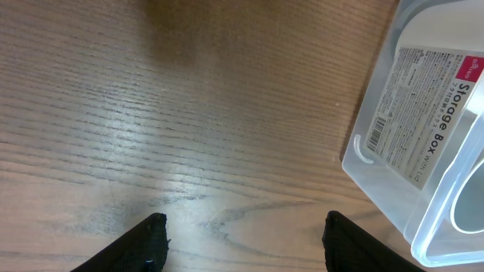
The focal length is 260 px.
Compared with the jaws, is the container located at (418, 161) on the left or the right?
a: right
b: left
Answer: a
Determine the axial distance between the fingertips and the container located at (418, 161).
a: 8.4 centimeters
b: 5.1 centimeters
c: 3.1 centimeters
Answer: b
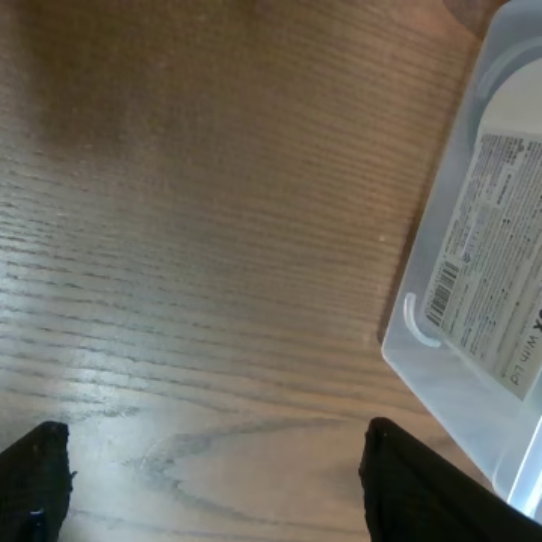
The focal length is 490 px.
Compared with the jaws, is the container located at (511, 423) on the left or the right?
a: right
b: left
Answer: a
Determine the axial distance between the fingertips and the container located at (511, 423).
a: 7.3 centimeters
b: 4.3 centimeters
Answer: b
